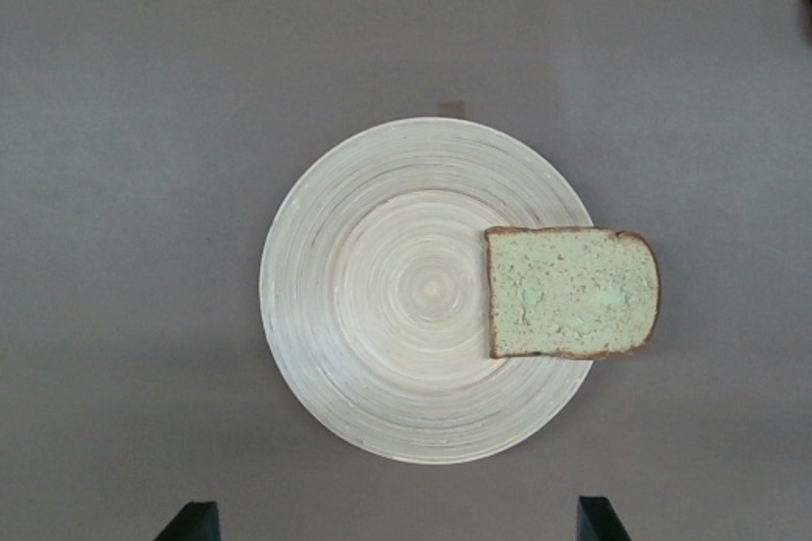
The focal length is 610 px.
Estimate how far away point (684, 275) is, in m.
0.55
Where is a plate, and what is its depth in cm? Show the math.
Location: (374, 287)
Edge pixels: (423, 462), (426, 119)
Apparent size = √((426 − 423)² + (462 − 119)²) = 343 px
Physical size ≈ 29.9 cm
Distance = focal length × physical size ÷ apparent size = 610 × 29.9 ÷ 343 = 53.2 cm
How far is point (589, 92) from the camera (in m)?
0.54
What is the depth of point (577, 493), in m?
0.57
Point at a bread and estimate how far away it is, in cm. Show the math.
Location: (575, 290)
Edge pixels: (490, 293), (658, 293)
Apparent size = 658 − 490 = 168 px
Physical size ≈ 13.8 cm
Distance = focal length × physical size ÷ apparent size = 610 × 13.8 ÷ 168 = 50.1 cm
